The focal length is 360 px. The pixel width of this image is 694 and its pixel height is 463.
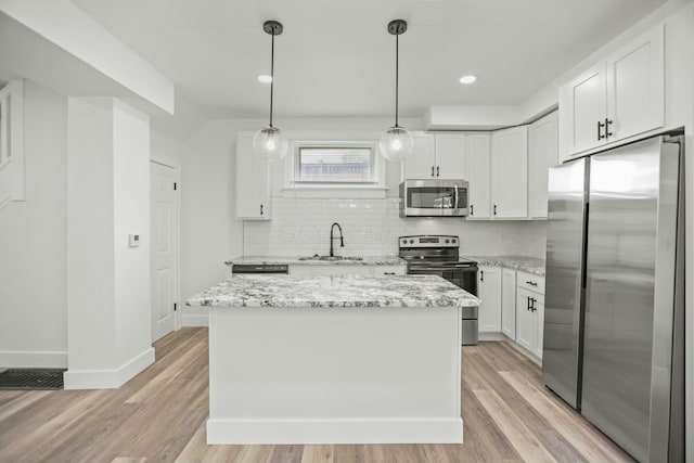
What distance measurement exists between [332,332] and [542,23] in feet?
8.07

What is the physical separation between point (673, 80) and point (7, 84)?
4908 mm

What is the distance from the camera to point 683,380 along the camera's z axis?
1.83 meters

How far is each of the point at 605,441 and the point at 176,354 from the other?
11.8ft

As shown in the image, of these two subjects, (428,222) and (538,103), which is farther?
(428,222)

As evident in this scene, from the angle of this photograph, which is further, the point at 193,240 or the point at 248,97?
the point at 193,240

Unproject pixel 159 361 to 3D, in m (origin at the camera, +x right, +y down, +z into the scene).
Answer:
(-1.79, 1.24, 3.44)

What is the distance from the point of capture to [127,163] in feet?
9.99

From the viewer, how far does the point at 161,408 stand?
2.57m

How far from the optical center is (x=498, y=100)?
3.92m

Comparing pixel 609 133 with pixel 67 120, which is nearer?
pixel 609 133

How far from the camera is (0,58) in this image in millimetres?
2211

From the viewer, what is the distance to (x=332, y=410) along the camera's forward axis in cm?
216

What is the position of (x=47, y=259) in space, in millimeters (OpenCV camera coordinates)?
(-2635, 248, 3170)

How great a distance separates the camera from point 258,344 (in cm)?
212

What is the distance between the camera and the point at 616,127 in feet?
7.47

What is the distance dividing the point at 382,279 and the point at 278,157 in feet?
3.66

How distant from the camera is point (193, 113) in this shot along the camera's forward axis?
4.17 meters

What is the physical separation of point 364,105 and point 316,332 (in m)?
2.85

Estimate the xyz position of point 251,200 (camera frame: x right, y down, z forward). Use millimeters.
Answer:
(-1136, -372, 4270)

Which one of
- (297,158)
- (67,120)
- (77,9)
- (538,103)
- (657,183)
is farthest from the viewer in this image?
(297,158)

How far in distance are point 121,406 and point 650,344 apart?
11.0ft

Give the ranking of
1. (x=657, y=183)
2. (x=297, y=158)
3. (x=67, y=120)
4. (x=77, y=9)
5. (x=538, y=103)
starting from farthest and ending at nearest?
(x=297, y=158)
(x=538, y=103)
(x=67, y=120)
(x=77, y=9)
(x=657, y=183)
